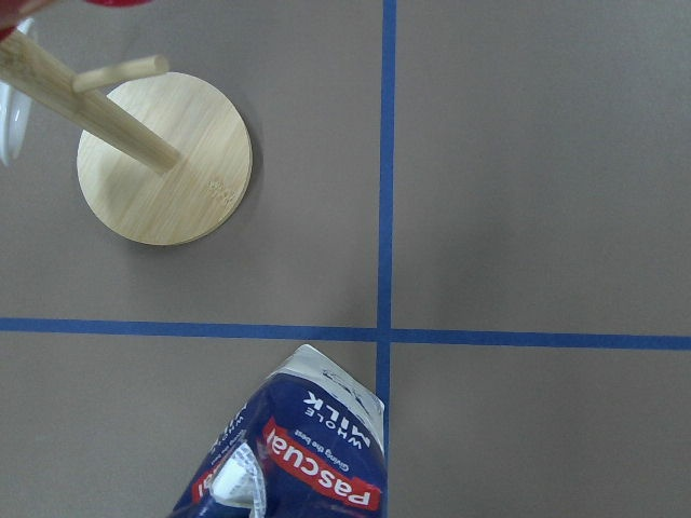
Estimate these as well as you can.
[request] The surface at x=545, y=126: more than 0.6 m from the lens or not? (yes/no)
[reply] no
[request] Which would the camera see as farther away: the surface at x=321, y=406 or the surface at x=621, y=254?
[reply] the surface at x=621, y=254
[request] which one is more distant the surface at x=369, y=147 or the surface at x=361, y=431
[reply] the surface at x=369, y=147
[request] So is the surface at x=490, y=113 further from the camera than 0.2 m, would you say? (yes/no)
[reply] yes
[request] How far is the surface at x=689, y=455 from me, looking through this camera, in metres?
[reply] 0.349 m
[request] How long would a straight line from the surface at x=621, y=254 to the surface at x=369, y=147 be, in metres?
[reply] 0.195 m
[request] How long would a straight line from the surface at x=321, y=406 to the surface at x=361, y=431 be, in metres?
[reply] 0.023 m
